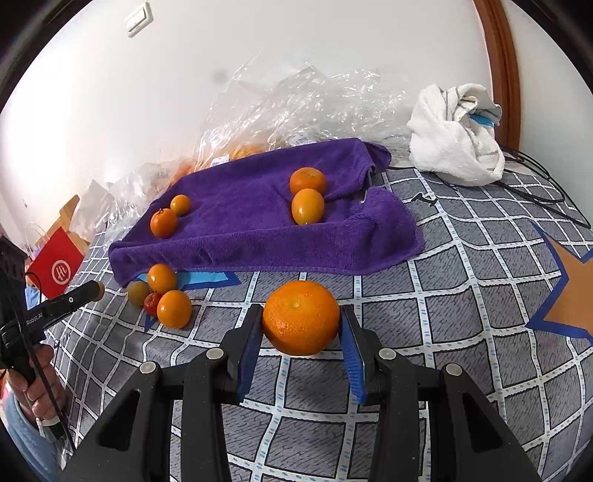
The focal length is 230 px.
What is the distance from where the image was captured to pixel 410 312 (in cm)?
12.9

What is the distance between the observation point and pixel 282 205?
25.0 centimetres

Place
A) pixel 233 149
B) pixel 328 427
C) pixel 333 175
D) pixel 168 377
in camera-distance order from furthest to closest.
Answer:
pixel 233 149 → pixel 333 175 → pixel 328 427 → pixel 168 377

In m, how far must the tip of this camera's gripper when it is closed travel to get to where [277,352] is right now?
0.03

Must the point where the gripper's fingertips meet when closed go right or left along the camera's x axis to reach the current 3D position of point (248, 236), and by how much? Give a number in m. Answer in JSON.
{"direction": "left", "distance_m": 0.042}

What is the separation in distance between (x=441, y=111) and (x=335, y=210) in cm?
19.2

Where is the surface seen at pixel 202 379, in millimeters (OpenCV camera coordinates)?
(-32, 42, 62)

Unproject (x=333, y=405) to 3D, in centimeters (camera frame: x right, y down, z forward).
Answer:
(1.8, 8.2, 10.3)

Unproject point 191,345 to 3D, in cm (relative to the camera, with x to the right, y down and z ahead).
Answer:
(-8.4, 7.2, 15.3)

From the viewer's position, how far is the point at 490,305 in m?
0.11

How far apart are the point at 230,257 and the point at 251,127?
339mm

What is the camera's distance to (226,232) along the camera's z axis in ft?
0.82

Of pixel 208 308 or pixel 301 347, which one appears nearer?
pixel 301 347

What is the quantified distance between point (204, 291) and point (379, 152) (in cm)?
27.6

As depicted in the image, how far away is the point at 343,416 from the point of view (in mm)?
96

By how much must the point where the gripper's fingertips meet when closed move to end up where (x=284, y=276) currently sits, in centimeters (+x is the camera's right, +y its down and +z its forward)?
(-1.4, -1.7, 5.6)

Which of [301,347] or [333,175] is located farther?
[333,175]

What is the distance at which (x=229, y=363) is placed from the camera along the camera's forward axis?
0.240 ft

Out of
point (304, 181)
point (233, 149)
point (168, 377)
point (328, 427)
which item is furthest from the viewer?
point (233, 149)

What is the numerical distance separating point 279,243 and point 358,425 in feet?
0.45

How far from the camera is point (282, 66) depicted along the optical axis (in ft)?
1.15

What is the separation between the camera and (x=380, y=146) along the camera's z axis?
0.901 ft

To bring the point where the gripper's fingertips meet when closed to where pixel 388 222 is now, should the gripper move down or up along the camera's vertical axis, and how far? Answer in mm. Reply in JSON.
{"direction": "up", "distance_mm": 58}

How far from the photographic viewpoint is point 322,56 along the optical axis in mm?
327

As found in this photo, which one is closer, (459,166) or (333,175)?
(459,166)

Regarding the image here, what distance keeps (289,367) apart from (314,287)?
0.180 ft

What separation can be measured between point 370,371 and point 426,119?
290 millimetres
